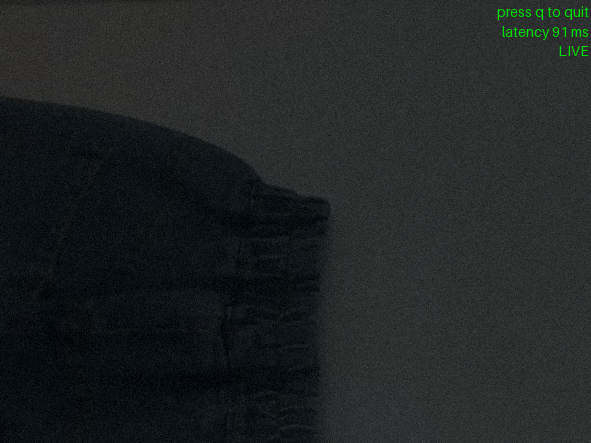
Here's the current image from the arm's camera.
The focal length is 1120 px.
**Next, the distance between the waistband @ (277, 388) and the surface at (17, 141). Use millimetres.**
231

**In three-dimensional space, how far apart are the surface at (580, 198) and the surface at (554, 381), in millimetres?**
126

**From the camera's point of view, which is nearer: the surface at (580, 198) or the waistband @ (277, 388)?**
waistband @ (277, 388)

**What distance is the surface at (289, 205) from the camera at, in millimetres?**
609

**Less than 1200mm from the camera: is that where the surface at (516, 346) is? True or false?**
True.

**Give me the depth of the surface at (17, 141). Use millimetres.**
654

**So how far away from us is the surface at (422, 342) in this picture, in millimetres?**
550

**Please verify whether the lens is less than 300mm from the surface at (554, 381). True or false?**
False.

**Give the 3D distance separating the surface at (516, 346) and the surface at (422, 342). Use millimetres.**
47

